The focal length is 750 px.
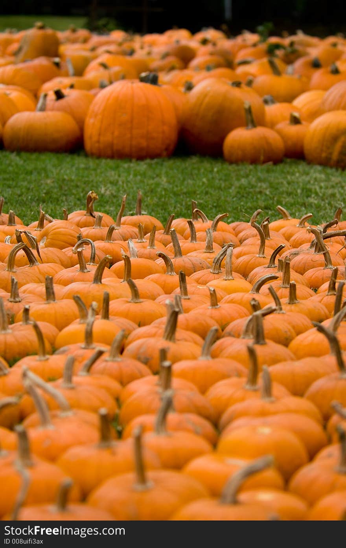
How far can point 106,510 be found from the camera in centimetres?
162

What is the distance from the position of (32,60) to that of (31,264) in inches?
319

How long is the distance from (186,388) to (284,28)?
71.6ft

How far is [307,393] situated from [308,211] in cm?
356

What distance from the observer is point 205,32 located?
59.4ft

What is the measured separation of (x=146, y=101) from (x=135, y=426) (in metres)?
5.97

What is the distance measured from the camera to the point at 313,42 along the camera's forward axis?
15547 millimetres

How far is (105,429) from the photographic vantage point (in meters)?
1.80

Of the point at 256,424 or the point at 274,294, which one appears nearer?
the point at 256,424

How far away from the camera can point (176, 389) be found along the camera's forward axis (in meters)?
2.20

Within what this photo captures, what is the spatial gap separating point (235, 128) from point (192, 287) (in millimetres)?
4787

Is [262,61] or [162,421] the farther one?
[262,61]

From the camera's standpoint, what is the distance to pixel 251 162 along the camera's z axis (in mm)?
7605

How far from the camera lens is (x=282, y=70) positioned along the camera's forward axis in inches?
456

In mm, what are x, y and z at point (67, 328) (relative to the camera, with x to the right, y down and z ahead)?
(-393, 203, 2795)

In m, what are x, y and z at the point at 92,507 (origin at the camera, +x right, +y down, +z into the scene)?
(-0.17, 0.50, 1.63)

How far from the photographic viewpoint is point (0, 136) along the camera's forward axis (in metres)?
8.07

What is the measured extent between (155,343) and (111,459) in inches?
32.4

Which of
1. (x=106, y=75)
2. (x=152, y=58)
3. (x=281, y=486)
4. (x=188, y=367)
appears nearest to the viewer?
(x=281, y=486)

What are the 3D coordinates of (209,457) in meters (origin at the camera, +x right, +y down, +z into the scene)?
(0.09, 0.44, 1.82)

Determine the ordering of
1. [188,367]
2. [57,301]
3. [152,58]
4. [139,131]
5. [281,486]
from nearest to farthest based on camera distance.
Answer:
1. [281,486]
2. [188,367]
3. [57,301]
4. [139,131]
5. [152,58]

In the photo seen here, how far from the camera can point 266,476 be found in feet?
5.74

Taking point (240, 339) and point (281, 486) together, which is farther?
point (240, 339)
